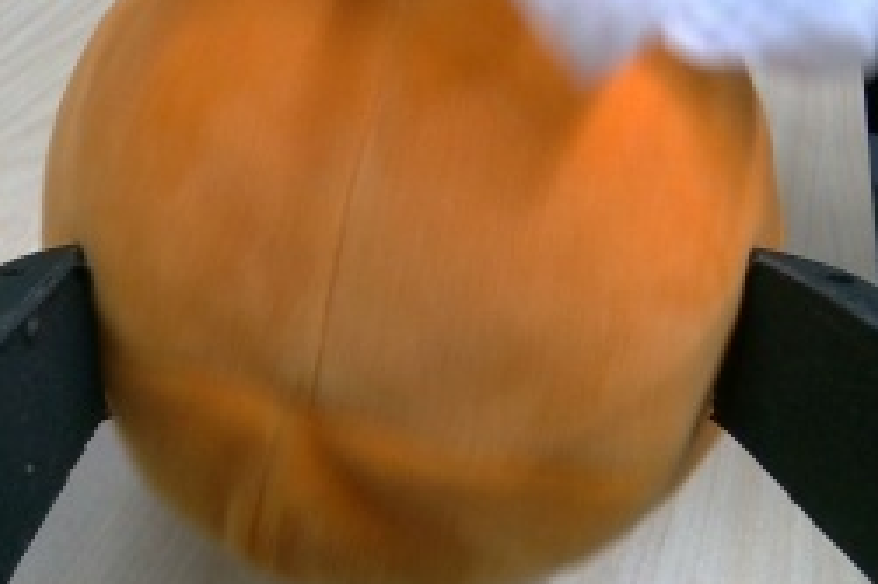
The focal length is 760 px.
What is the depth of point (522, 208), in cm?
8.5
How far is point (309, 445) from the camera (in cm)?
7.7
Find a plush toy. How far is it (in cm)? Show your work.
Position in the image: (411, 190)
Endpoints: (104, 24), (738, 295)
Apparent size = sqrt((738 - 104)^2 + (295 - 24)^2) = 689 px
True size: about 7.9 cm
Depth = focal length * true size / apparent size = 760 * 7.9 / 689 = 8.7 cm
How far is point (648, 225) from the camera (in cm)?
8.4
